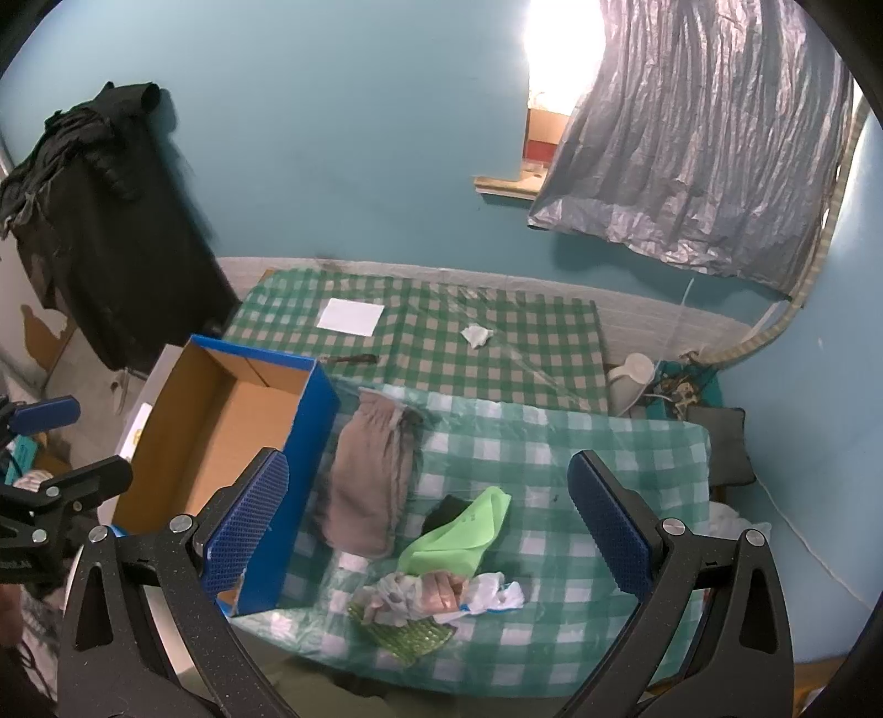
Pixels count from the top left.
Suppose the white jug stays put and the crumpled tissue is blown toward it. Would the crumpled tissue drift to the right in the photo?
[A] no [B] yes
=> [B] yes
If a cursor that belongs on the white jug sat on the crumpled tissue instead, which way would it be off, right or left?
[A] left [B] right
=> [A] left
